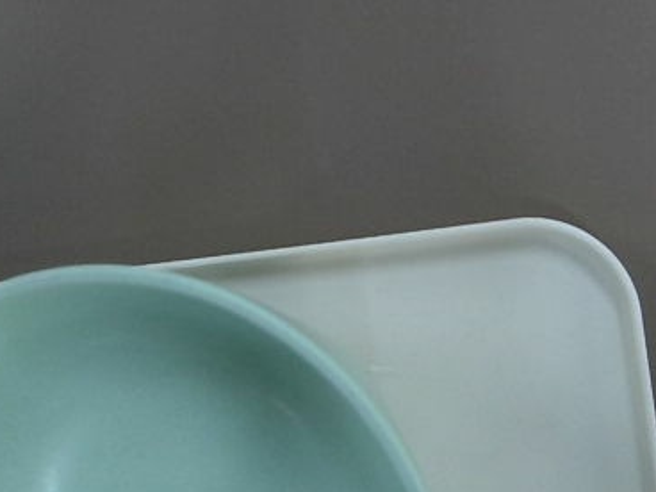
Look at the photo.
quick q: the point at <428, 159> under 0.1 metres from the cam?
No.
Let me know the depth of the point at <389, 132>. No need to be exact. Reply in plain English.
That's 0.29 metres.
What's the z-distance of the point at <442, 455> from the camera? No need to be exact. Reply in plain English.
I'd estimate 0.29 metres.
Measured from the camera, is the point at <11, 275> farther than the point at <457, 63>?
Yes.
